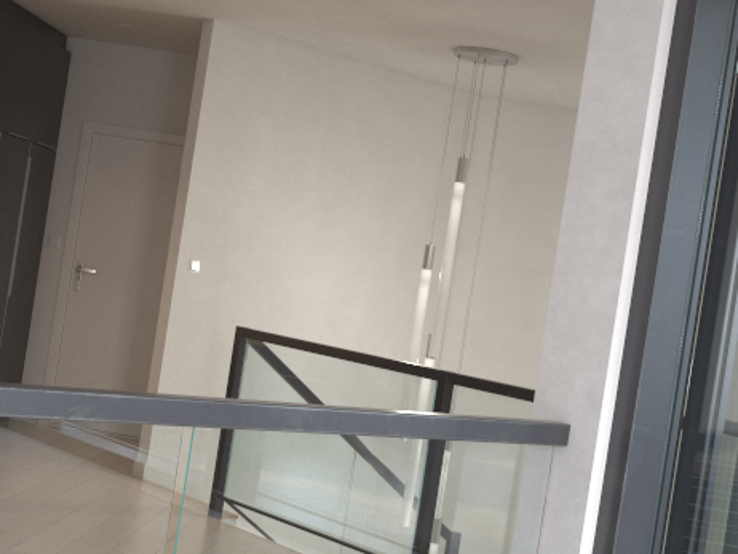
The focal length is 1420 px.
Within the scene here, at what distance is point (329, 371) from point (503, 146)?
11.0ft

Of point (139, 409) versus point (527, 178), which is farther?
point (527, 178)

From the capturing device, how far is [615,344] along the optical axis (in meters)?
3.15

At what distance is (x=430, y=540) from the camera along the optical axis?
2.98 metres

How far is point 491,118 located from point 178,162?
218 centimetres

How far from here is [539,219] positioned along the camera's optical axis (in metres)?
9.66

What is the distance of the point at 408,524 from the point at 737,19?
1.35 m

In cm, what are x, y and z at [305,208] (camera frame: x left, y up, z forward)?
(39, 43, 879)

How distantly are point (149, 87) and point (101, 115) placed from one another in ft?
1.28

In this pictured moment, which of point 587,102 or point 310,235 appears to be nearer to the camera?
point 587,102

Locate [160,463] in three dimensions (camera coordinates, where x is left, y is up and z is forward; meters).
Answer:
(0.37, -0.33, 2.51)

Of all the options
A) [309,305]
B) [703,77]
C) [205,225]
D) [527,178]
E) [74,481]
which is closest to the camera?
[74,481]

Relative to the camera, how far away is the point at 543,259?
31.7 feet

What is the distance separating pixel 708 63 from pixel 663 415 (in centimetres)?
80

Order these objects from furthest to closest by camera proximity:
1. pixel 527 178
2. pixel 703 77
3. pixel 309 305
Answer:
pixel 527 178
pixel 309 305
pixel 703 77

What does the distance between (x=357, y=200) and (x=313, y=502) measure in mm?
6370

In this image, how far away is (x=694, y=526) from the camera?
3.13 metres

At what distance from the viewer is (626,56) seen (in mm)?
3203

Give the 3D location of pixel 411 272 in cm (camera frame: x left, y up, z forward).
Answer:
(-28, 3, 943)

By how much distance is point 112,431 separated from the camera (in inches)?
96.1

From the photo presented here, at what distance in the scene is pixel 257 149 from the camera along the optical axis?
27.9ft

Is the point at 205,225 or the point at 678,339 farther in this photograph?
the point at 205,225

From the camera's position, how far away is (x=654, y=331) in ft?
10.3
